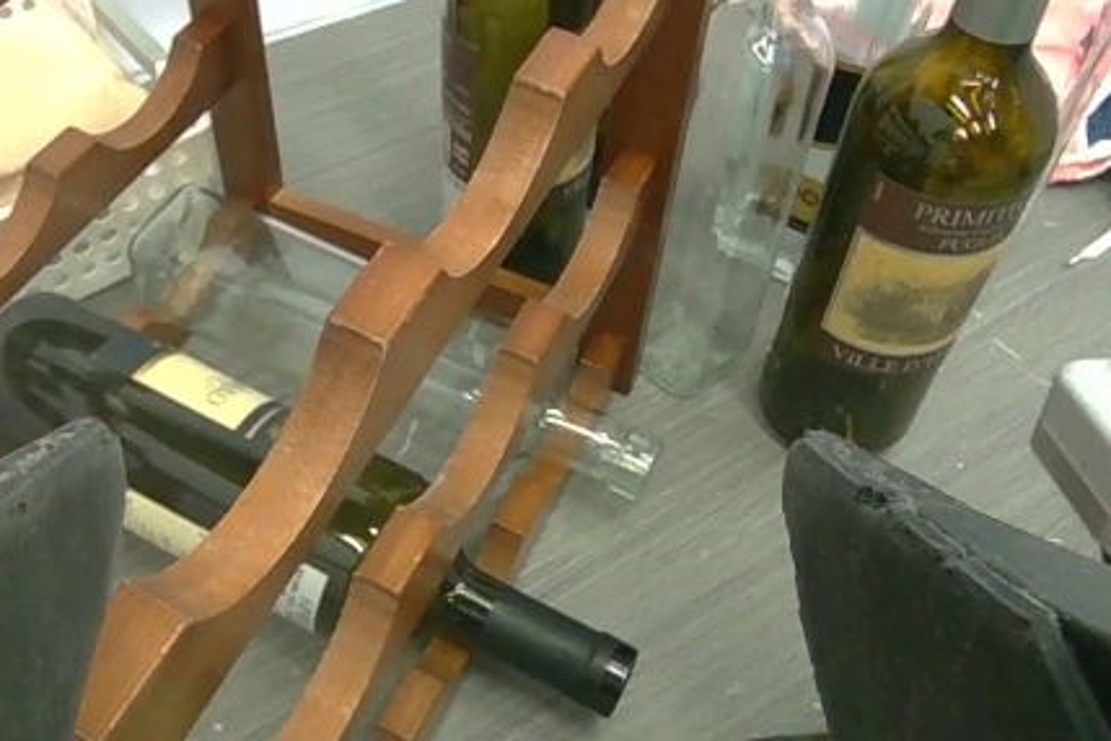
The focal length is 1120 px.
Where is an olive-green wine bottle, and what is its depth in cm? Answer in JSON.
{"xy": [946, 148], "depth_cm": 39.3}
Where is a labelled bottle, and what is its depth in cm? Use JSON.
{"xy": [770, 53], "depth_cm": 42.2}
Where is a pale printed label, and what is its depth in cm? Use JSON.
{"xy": [159, 527], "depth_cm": 43.8}
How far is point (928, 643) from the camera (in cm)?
10.1
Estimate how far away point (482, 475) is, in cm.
36.9
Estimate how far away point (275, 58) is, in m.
0.740
